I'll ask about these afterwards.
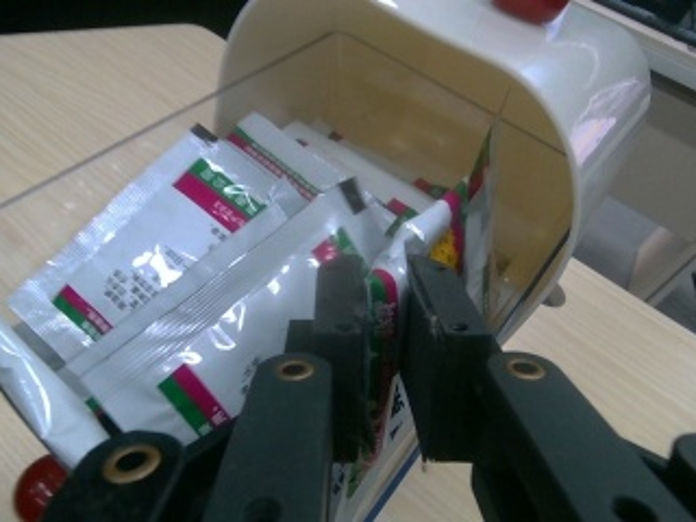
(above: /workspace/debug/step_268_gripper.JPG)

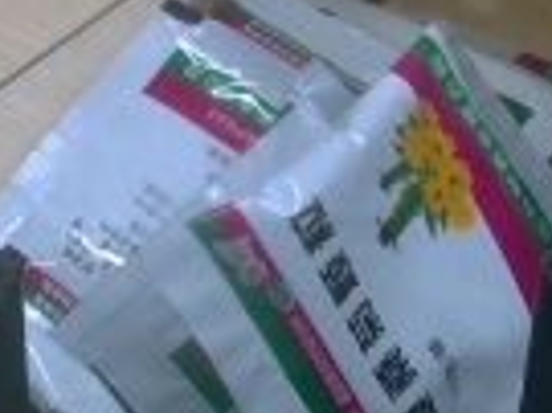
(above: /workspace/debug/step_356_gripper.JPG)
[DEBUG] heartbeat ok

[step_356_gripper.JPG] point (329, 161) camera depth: 0.14 meters
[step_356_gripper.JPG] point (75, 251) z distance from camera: 0.18 meters
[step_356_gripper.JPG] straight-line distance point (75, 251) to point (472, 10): 0.12 meters
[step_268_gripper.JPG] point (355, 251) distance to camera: 0.13 meters
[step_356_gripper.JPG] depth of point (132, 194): 0.18 meters
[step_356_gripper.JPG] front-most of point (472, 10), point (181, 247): point (181, 247)
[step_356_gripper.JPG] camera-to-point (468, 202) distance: 0.15 meters
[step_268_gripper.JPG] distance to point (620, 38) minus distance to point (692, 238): -1.20 meters
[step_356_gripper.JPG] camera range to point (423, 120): 0.15 meters
